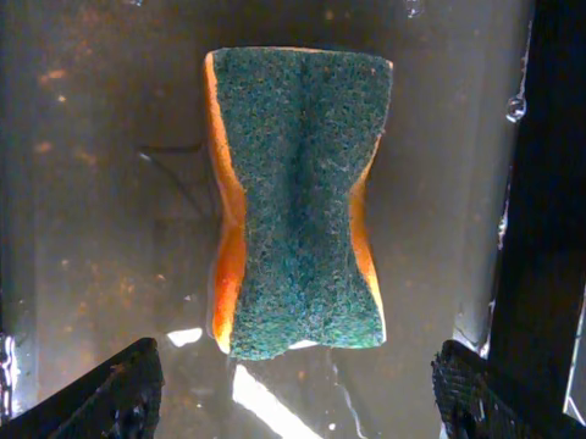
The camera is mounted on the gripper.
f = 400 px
The TCP must translate sideways to align with the sponge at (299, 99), by 0.001 metres right.
The distance from the camera to the sponge is 0.106 metres.
In the wrist camera image, the vertical offset of the sponge from the gripper's pointing line is 0.055 metres up.
